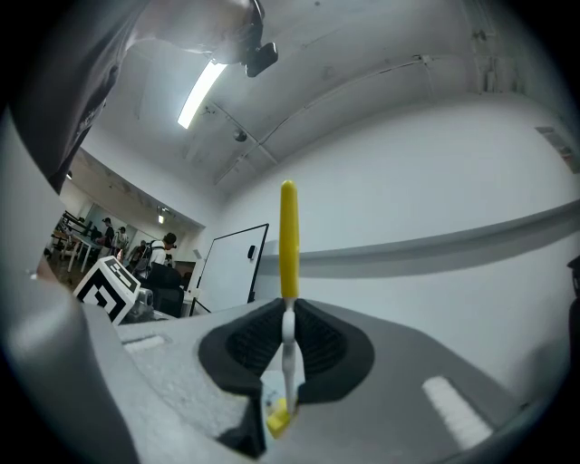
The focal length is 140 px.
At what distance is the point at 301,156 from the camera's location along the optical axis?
6.581 ft

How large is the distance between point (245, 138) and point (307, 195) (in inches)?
56.55

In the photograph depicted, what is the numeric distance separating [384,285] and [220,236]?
272.3 centimetres

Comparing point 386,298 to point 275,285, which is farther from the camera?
point 275,285

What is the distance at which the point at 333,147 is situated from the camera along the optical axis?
62.81 inches

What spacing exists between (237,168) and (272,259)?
227.8 cm

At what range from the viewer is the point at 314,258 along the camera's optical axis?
127.0 centimetres

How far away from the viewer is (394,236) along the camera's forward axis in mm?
756

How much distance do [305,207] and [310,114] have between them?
4.897 feet

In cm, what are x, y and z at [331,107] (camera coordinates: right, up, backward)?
(56.4, 173.8, -150.1)

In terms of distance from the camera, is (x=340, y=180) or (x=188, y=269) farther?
(x=188, y=269)

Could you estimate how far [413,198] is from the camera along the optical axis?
759 millimetres

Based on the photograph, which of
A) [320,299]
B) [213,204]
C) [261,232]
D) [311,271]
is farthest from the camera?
[213,204]

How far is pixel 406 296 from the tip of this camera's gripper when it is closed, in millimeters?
1015

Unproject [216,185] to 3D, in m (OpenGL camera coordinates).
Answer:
(-1.957, 1.202, -3.244)

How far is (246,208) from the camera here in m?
2.341

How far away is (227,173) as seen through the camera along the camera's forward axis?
112.30 inches

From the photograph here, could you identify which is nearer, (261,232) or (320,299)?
(320,299)

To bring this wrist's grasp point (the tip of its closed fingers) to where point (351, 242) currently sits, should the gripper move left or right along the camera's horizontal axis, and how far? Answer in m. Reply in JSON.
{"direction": "right", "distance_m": 0.436}

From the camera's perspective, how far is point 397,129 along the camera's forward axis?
1.069 meters

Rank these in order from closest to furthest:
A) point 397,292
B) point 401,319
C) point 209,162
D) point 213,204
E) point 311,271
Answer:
point 401,319 < point 397,292 < point 311,271 < point 209,162 < point 213,204

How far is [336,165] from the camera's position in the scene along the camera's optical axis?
1.405m

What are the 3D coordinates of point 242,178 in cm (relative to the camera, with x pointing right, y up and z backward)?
(-113.7, 122.5, -301.1)

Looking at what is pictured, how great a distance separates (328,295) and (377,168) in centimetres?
118.8

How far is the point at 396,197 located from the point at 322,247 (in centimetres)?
68.5

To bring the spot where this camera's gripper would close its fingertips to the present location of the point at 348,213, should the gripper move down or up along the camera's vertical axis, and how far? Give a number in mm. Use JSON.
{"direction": "up", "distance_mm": 196}

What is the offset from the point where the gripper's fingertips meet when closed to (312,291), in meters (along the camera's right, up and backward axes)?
(0.191, -0.470, -1.024)
